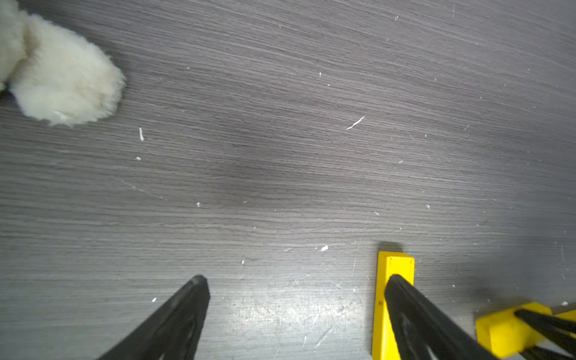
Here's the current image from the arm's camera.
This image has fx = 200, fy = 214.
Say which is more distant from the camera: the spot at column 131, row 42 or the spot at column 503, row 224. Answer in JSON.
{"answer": "spot at column 503, row 224"}
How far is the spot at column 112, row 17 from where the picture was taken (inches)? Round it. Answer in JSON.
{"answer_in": 6}
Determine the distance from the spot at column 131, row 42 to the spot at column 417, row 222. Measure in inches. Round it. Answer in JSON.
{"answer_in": 12}
